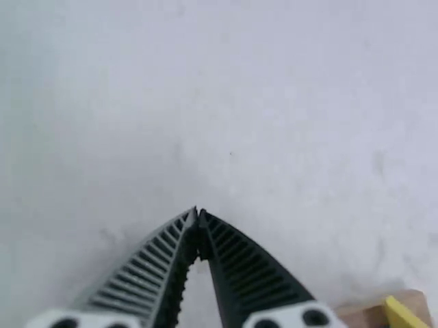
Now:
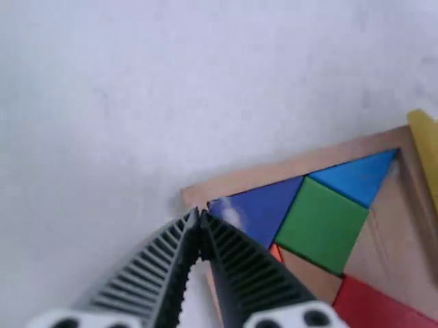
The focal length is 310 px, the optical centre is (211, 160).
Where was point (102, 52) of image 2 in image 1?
[109, 197]
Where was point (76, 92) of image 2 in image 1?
[78, 239]
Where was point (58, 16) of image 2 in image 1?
[66, 156]
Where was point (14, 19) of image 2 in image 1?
[19, 157]
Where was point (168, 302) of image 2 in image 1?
on the gripper
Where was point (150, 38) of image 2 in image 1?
[158, 184]
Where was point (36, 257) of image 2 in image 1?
out of view
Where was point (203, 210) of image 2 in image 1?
on the gripper
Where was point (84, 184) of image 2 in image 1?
out of view
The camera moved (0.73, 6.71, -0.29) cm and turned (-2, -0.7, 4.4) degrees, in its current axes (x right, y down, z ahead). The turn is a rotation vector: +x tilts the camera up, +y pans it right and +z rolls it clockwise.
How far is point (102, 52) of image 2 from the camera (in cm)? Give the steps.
Match in image 1: (109, 197)
Lens distortion: small
Without the rotation = (109, 197) rotated by (2, 0.7, -4.4) degrees = (116, 193)
Shift in y = 193 - 52 = 141 px
Pixels from centre = 193 - 160 = 33 px
Depth = (focal length * move down - pixels from centre * move ahead) / shift = (310 * 6.71 - 33 * (-0.29)) / 141 = (2080.1 - (-9.57)) / 141 = 2089.67 / 141 = 14.8 cm
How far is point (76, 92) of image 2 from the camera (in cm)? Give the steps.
Match in image 1: (78, 239)
Lens distortion: small
Without the rotation = (78, 239) rotated by (2, 0.7, -4.4) degrees = (90, 237)
Shift in y = 237 - 92 = 145 px
Pixels from centre = 237 - 160 = 77 px
Depth = (focal length * move down - pixels from centre * move ahead) / shift = (310 * 6.71 - 77 * (-0.29)) / 145 = (2080.1 - (-22.33)) / 145 = 2102.43 / 145 = 14.5 cm
